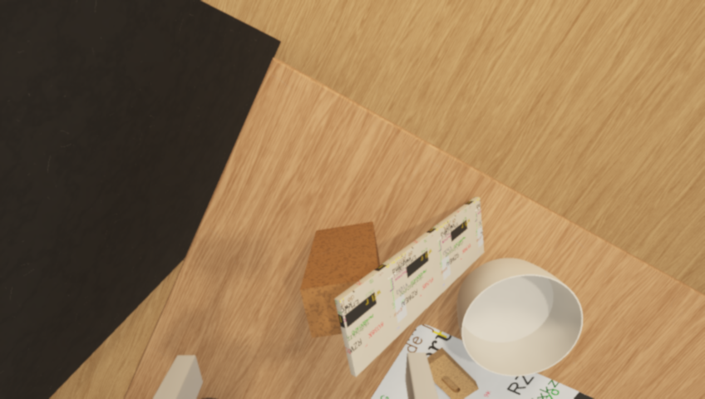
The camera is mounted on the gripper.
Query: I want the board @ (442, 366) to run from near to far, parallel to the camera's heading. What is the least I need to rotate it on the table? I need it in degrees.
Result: 44°.
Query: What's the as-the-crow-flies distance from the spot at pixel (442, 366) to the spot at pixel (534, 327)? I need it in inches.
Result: 5 inches.
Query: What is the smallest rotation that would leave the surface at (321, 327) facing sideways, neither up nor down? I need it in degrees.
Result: 90°.
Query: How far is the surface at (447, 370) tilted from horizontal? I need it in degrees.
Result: 0°.
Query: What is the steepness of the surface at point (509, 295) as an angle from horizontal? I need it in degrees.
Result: 0°.
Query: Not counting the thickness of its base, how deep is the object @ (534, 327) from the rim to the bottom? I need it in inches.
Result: 2 inches.
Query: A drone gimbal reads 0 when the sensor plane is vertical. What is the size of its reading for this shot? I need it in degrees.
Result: 72°.
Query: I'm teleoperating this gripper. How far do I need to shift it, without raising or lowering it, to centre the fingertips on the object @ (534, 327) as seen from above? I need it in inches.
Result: 10 inches.
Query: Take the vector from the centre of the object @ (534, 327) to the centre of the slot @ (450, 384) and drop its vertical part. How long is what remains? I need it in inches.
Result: 5 inches.
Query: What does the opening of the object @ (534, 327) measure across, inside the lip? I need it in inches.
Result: 5 inches.
